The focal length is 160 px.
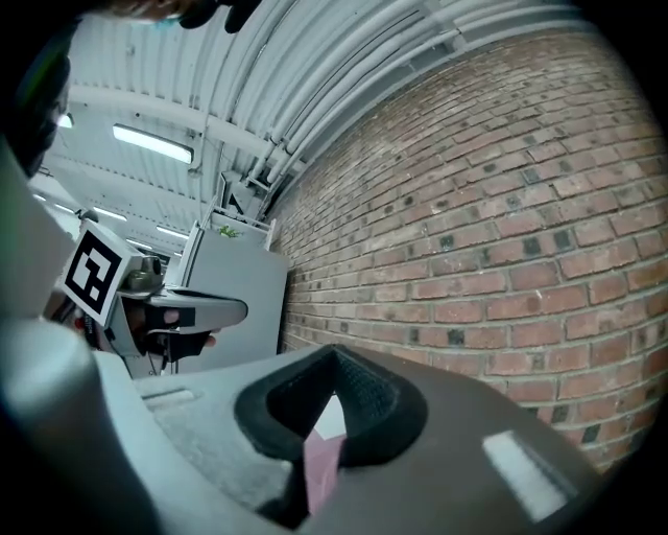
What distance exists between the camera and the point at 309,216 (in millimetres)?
1054

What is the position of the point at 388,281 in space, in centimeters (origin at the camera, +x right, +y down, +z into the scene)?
(17.1, 4.5, 47.0)

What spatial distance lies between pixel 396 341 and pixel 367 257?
293 millimetres

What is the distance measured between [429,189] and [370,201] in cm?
25.1

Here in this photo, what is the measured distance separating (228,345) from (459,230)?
39.05 inches

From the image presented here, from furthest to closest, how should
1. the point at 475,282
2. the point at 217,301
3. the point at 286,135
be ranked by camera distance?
the point at 286,135
the point at 475,282
the point at 217,301

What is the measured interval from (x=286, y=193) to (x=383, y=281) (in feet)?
5.751

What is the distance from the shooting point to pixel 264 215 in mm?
2316

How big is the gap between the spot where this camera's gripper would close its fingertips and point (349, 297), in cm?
48.2

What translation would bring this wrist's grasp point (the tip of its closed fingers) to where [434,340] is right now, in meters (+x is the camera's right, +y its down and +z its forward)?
(0.252, 0.124, 0.217)

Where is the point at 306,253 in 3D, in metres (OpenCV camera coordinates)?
(-0.163, -0.083, 0.950)

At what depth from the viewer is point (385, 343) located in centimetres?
42.0

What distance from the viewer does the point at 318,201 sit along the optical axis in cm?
100.7

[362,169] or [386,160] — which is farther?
[362,169]

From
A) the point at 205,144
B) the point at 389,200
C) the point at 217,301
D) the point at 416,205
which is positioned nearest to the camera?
the point at 217,301

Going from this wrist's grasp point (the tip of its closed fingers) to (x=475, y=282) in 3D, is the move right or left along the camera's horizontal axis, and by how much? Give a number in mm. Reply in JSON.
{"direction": "right", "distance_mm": 330}

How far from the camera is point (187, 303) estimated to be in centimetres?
11.3

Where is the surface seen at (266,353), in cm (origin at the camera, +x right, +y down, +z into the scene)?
(-35.6, 46.5, 75.0)

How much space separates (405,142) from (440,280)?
595 millimetres

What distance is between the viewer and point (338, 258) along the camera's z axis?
689 millimetres

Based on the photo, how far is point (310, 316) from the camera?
0.741 m

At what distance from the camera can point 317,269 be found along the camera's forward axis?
0.798 meters

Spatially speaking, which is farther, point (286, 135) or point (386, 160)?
point (286, 135)

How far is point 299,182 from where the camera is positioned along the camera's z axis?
1517mm

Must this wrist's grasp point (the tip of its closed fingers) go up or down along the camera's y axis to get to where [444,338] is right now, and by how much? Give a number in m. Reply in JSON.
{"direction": "down", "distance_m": 0.114}

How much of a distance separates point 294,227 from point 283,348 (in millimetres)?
878

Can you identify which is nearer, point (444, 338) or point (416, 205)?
point (444, 338)
